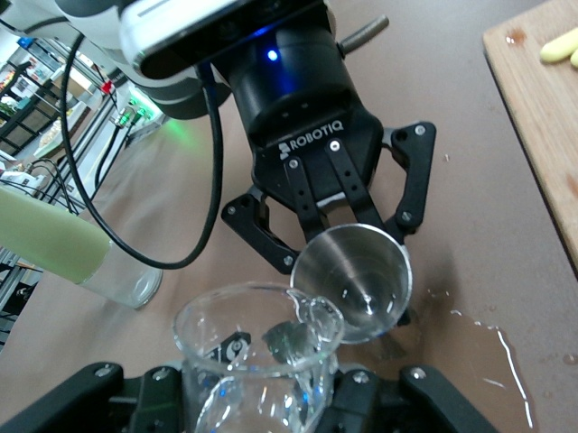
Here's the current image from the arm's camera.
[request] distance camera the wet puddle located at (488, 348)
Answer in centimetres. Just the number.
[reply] 22
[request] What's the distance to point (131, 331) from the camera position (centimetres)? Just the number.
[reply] 45
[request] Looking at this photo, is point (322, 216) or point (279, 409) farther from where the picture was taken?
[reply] point (322, 216)
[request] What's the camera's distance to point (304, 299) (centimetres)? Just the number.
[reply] 14
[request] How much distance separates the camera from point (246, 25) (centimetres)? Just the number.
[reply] 15
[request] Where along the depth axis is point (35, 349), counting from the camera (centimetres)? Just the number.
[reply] 58
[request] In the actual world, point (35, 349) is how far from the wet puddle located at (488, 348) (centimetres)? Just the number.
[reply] 68
